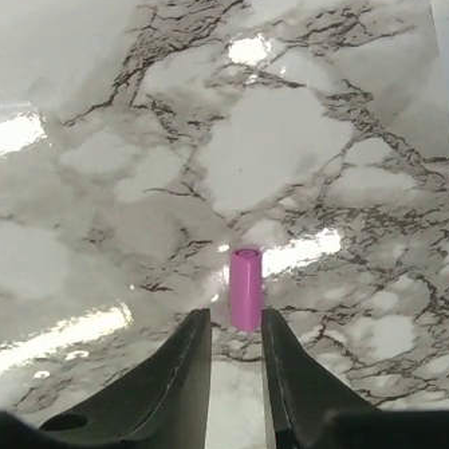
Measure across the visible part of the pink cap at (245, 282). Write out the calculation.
Actual size ~ 3.4 cm
Edge pixels: (245, 248), (245, 331)
Size in pixels = 331 - 248 = 83 px
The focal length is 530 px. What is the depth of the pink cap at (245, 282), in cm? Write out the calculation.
Depth = focal length * actual size / size in pixels = 530 * 3.4 / 83 = 21.7 cm
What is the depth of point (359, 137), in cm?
19.6
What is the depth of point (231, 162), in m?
0.194
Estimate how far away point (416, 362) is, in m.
0.234
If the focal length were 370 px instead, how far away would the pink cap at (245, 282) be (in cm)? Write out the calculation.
Depth = focal length * actual size / size in pixels = 370 * 3.4 / 83 = 15.2 cm
